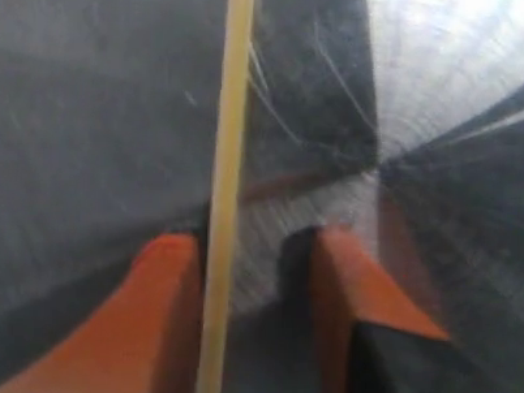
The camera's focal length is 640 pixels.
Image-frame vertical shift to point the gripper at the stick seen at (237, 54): Up
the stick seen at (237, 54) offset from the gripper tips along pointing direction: 2.2 centimeters
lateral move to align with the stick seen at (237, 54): Left 0.5 centimeters
